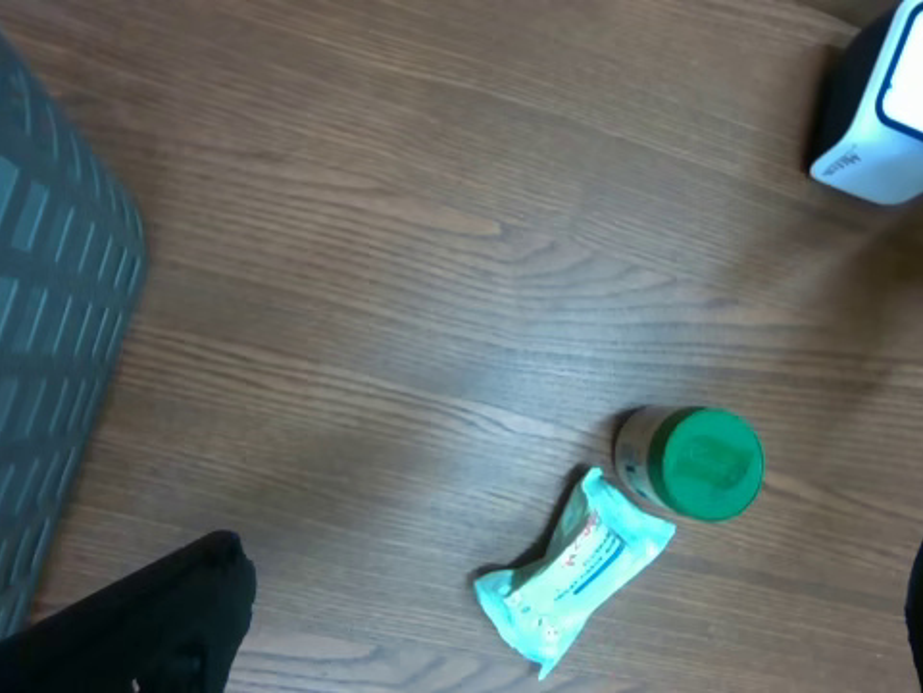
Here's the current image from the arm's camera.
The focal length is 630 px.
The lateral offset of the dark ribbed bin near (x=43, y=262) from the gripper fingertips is 20.9 cm to the left.
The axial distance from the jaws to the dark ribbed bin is 17.0 cm.
